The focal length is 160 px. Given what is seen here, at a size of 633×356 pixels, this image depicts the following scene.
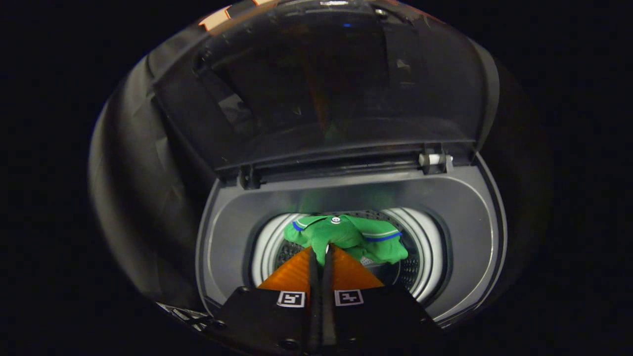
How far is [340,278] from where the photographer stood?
0.082m

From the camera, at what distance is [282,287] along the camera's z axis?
75 mm

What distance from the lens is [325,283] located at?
0.077m

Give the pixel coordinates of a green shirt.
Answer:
(346, 235)

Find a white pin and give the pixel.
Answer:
(434, 159)

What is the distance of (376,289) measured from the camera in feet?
0.213

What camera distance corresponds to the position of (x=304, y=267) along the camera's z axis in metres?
0.098

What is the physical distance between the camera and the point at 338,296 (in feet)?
0.206

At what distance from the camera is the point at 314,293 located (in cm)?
7.0

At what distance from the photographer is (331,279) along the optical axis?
0.266 feet

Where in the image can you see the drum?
(426, 256)

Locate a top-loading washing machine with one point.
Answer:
[459, 197]

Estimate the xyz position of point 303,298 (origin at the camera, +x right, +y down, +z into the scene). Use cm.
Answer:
(-0.9, 7.3, 6.2)
